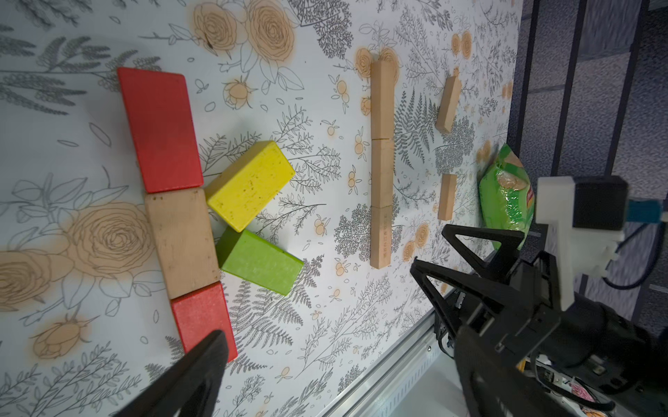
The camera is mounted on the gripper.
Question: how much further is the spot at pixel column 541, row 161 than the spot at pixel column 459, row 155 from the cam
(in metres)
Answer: Around 0.183 m

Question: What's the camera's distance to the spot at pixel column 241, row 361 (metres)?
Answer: Around 0.206 m

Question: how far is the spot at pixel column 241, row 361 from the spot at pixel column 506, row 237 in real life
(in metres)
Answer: Around 0.290 m

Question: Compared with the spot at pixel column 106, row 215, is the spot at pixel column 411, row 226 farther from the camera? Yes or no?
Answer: Yes

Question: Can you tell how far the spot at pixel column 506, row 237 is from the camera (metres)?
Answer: Around 0.256 m

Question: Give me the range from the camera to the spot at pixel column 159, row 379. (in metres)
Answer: Around 0.070 m

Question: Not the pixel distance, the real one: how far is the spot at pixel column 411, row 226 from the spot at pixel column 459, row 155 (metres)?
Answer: Around 0.177 m

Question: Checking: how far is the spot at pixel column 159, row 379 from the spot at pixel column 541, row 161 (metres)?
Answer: Around 0.817 m

